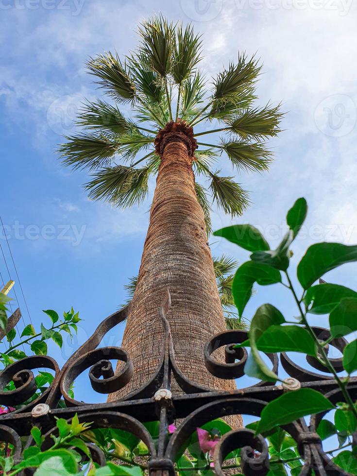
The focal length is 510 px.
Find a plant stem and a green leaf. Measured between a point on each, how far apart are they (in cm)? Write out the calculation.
Plant stem: at (31, 337), depth ≈ 114.0 cm
Green leaf: at (293, 408), depth ≈ 61.3 cm
Difference in the image plane ≈ 46.8 cm
Depth difference = 114.0 - 61.3 = 52.7 cm
Total distance = √(difference in the image plane² + depth difference²) = √(46.8² + 52.7²) = 70.5 cm
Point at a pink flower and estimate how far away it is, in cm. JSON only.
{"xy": [207, 441], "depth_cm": 76.0}
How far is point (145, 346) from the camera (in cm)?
110.8
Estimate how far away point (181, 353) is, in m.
1.09
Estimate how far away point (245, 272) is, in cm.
68.6
